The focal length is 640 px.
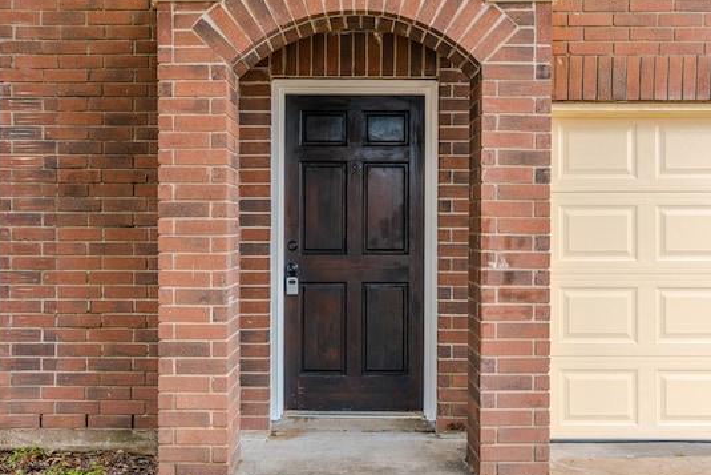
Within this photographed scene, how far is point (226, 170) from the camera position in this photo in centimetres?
317

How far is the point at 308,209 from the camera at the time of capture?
412 centimetres

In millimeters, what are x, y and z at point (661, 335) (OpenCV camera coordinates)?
(1901, 612, 3976)

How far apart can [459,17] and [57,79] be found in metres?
2.38

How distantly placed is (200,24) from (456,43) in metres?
1.27

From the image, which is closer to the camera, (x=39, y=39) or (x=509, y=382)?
(x=509, y=382)

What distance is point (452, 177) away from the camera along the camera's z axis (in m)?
3.92

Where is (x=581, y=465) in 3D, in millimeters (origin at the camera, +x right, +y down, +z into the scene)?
(1284, 1292, 3632)

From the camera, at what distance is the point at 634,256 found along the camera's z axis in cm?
396

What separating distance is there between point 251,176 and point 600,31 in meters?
2.25

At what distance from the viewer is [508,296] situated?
125 inches

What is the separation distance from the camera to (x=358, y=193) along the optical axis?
4.12m

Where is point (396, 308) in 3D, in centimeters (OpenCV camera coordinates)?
(27, 46, 415)

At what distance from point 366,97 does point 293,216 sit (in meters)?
0.89

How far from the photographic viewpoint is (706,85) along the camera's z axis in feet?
12.3

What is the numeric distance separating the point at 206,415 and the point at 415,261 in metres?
1.65

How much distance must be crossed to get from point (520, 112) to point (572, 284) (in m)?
1.33

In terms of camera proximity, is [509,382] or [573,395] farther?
[573,395]

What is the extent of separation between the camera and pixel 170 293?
3.16m

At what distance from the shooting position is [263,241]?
391cm
